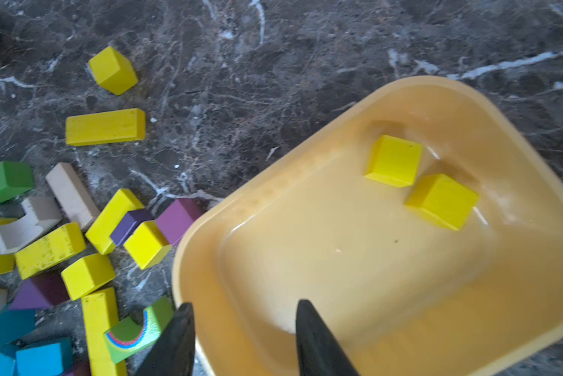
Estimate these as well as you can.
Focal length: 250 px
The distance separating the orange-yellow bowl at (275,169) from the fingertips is 10.1 cm.
